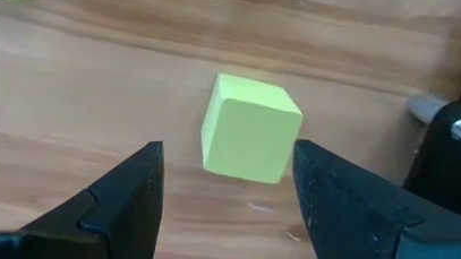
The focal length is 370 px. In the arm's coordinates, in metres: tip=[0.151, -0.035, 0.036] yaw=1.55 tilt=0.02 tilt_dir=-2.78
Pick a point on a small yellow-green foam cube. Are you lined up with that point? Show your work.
Small yellow-green foam cube: at (249, 128)
Spot straight below the gripper: (227, 123)
Offset right in the image: about 0.007 m
Offset up in the image: about -0.002 m
Image right, in the arm's axes = (cos(yaw), sin(yaw)) = (cos(1.55), sin(1.55)) = (0.021, 1.000)
Image up, in the arm's axes = (-sin(yaw), cos(yaw)) = (-1.000, 0.021)
Move = offset right * image right + offset up * image up = 0.007 * (0.021, 1.000) + (-0.002) * (-1.000, 0.021) = (0.002, 0.007) m
Goal = tip + move = (0.151, -0.035) + (0.002, 0.007) = (0.153, -0.028) m
Length of the move = sqrt(0.002^2 + 0.007^2) = 0.007 m
Lined up (within 0.02 m)? 0.007 < 0.02, so yes
